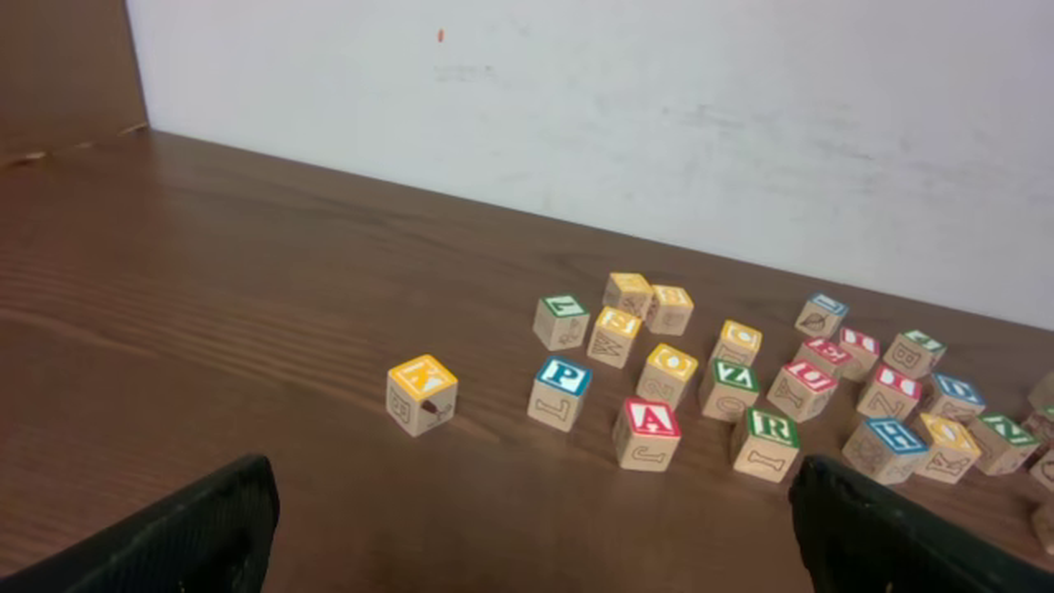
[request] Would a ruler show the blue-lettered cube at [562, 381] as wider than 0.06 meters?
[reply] no
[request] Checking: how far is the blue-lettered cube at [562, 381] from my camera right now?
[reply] around 0.331 meters
